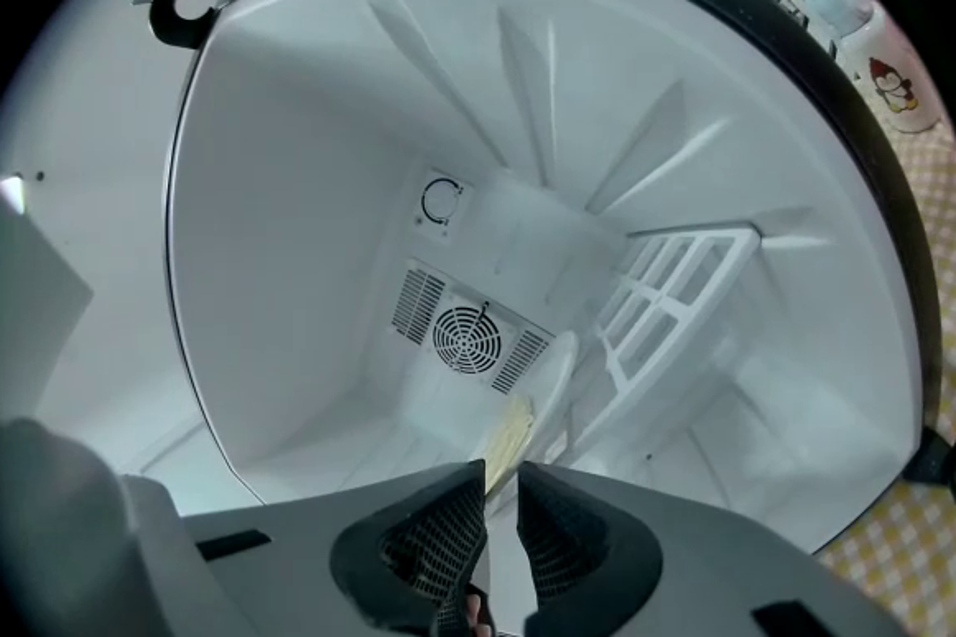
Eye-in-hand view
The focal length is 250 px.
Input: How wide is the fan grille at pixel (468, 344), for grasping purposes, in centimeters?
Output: 8.2 centimeters
